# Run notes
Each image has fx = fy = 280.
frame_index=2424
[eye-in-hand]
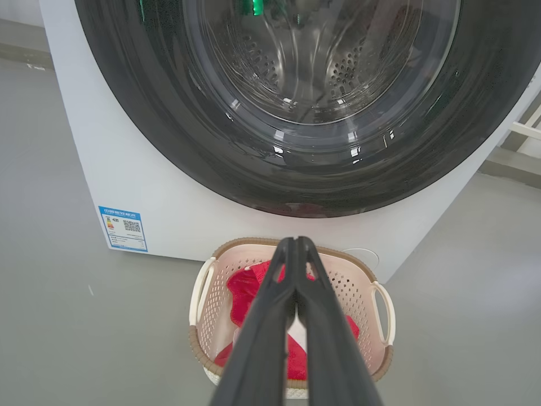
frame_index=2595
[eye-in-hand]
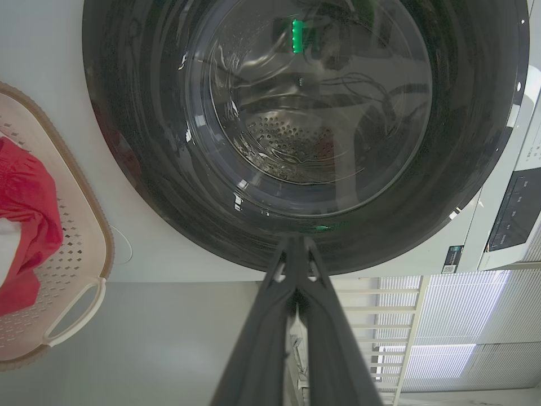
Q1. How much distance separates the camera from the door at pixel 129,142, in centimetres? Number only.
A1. 36.1

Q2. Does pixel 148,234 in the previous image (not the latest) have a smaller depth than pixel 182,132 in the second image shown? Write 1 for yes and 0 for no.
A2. 0

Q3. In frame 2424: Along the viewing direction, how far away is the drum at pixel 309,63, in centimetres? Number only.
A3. 35.6

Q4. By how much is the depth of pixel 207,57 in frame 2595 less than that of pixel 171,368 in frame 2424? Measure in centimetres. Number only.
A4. 10.4

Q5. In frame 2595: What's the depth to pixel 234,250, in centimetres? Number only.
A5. 43.2

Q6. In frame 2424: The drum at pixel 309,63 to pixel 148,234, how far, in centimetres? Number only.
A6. 41.5

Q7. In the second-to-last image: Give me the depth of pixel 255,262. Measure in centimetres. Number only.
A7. 50.7

